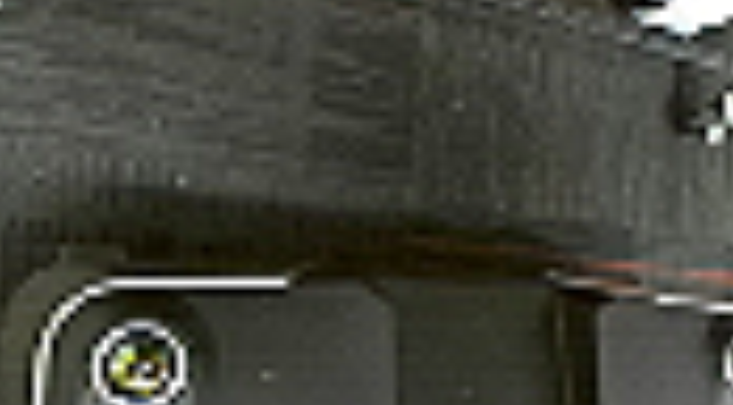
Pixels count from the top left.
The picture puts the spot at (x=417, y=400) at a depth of 59 centimetres.
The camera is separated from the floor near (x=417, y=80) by 89 centimetres.
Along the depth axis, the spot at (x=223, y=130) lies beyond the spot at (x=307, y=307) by 26 centimetres.
